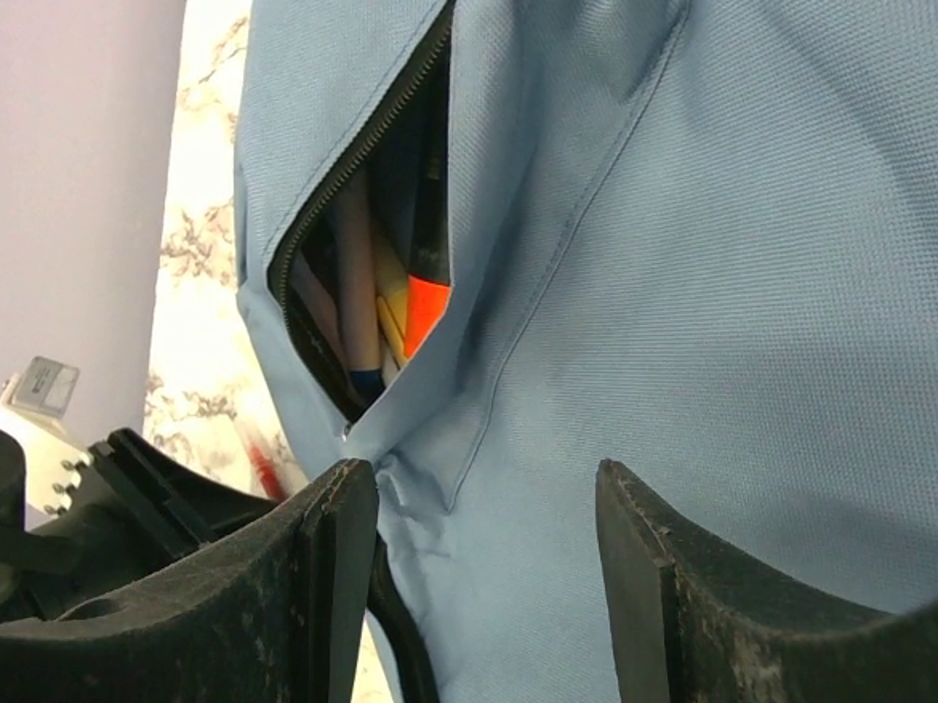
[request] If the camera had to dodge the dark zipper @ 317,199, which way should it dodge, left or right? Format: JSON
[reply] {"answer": "right"}
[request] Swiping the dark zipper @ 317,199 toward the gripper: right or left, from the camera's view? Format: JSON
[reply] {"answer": "right"}
